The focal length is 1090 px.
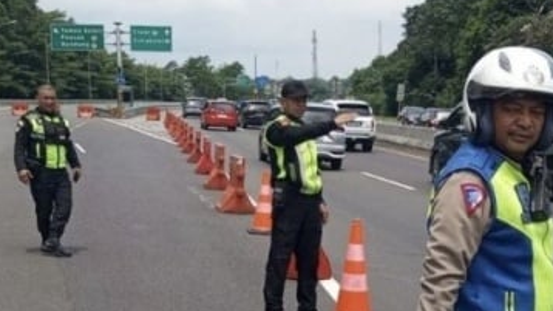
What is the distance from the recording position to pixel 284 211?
7.68m

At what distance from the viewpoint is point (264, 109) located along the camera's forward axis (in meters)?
50.7

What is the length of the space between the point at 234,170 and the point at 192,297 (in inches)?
266

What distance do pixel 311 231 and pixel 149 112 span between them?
205 ft

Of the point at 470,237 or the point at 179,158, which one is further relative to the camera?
the point at 179,158

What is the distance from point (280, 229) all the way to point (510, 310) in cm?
474

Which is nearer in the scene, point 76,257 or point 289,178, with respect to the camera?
point 289,178

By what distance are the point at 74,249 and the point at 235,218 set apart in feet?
12.3

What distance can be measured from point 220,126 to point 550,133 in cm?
4559

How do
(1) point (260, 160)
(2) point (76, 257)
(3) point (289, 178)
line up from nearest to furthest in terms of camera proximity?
(3) point (289, 178), (2) point (76, 257), (1) point (260, 160)

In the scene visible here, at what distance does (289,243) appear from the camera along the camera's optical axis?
7693mm

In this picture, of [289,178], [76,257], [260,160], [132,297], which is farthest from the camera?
[260,160]

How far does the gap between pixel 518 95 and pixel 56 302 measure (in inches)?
254

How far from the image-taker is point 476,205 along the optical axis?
2.91m

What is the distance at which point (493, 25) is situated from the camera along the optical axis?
6831 cm

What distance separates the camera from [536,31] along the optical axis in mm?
57061

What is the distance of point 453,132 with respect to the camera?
18.9 metres

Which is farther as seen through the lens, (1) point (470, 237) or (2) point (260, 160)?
(2) point (260, 160)

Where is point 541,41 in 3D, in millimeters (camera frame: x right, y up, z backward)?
(13611, 5876, -56002)

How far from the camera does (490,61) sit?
3.11m

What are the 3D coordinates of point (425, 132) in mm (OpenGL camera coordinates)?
(5052, 786, -36961)

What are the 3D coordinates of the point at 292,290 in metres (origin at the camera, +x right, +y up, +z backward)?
(0.14, -1.19, -9.68)

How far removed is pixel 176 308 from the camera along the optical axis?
8.68 m
